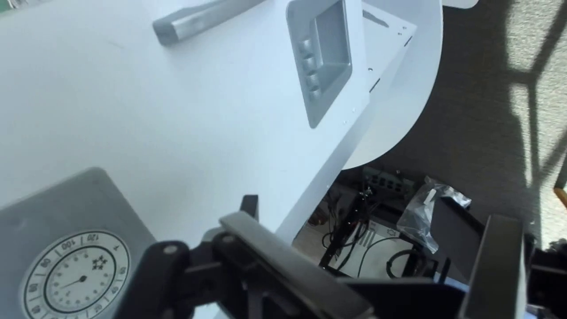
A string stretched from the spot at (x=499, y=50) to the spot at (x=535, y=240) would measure 4.5 feet.
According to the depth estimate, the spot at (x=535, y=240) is 6.9 feet from the camera.
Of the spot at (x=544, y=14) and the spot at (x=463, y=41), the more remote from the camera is the spot at (x=463, y=41).
